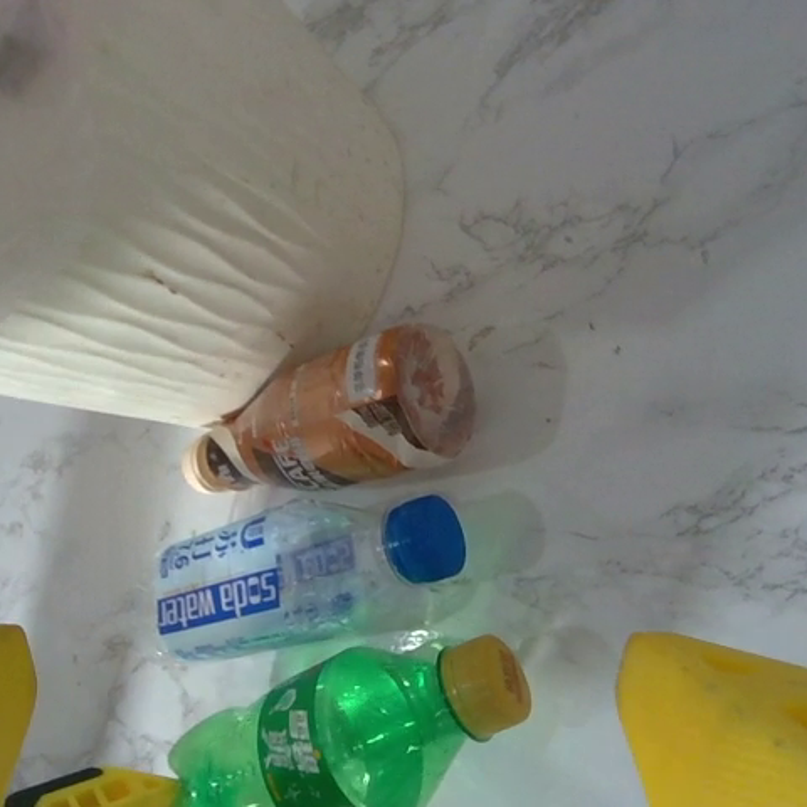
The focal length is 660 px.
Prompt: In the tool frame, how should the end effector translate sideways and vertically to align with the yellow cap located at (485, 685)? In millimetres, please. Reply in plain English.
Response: The in-plane displacement from the gripper axis to the yellow cap located at (485, 685) amounts to 52 millimetres right and 103 millimetres down.

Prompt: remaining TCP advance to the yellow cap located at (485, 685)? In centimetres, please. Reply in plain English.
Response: The forward distance from the fingertips along the tool axis to the yellow cap located at (485, 685) is 9.1 centimetres.

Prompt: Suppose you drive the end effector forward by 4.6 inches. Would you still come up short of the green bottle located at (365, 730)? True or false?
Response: false

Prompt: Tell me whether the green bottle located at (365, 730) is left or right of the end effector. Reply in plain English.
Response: Horizontally, the green bottle located at (365, 730) is offset from the gripper to the right.

